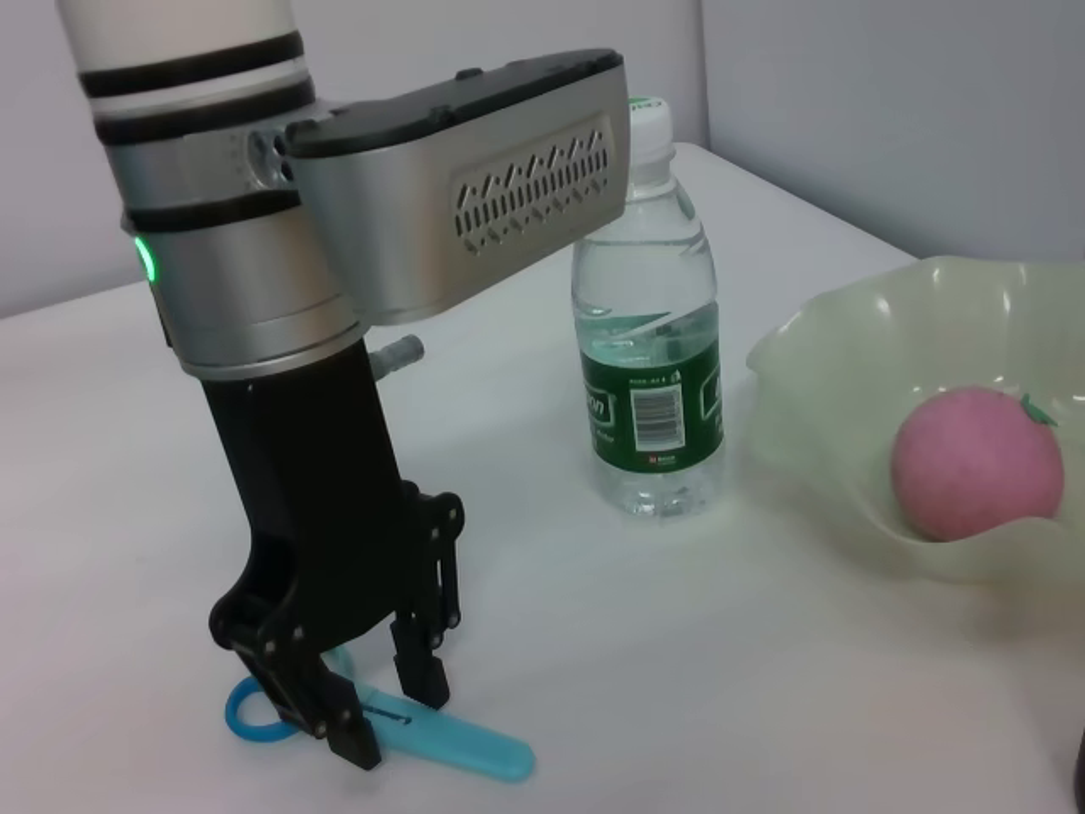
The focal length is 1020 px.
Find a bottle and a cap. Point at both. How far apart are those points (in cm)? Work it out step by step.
Bottle: at (646, 312), depth ≈ 40.8 cm
Cap: at (650, 114), depth ≈ 38.0 cm
Offset across the image ≈ 7.0 cm
Depth offset = 40.8 − 38.0 = 2.8 cm
Total distance = √(offset across the image² + depth offset²) = √(7.0² + 2.8²) = 7.5 cm
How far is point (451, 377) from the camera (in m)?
0.593
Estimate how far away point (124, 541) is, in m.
0.497
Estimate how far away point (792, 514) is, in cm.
45.4
